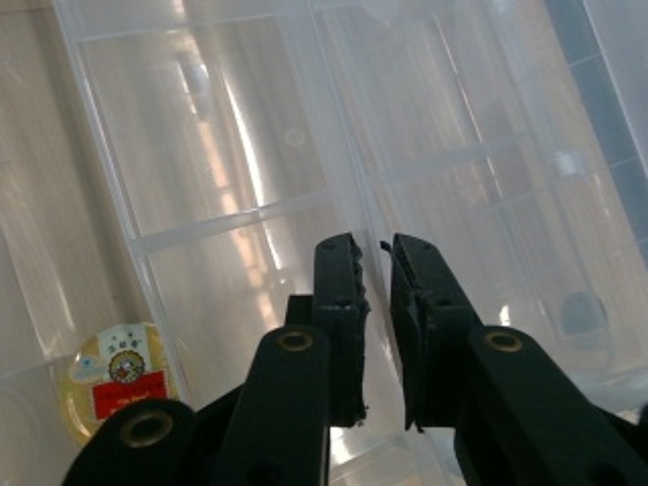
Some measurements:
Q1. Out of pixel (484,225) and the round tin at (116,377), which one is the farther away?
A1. pixel (484,225)

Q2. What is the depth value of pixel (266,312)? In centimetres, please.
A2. 28.7 cm

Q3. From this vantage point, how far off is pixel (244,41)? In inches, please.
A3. 12.4 in

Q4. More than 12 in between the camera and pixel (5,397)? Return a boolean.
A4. false

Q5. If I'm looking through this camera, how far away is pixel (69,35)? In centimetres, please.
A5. 28.7 cm

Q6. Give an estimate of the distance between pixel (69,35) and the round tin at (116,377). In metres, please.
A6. 0.219 m

